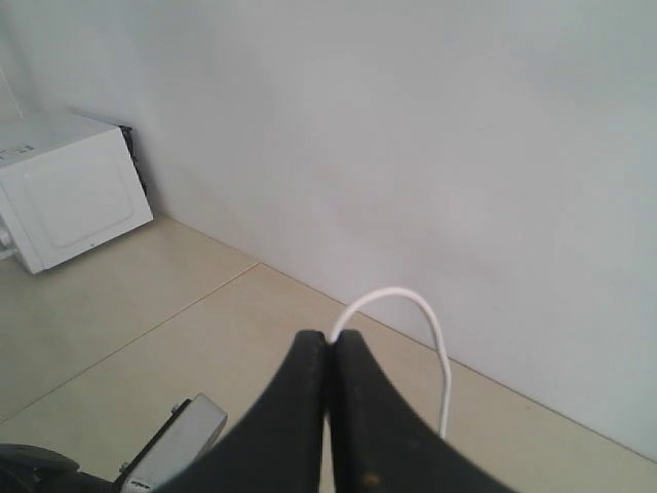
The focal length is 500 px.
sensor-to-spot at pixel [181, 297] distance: 98.2 cm
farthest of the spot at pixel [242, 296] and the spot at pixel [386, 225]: The spot at pixel [242, 296]
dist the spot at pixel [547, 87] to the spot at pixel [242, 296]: 65.7 cm
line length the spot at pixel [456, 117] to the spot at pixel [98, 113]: 109.6 cm
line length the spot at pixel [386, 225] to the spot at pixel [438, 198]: 11.1 cm
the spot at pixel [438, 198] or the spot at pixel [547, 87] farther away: The spot at pixel [438, 198]
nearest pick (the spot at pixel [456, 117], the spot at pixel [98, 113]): The spot at pixel [456, 117]
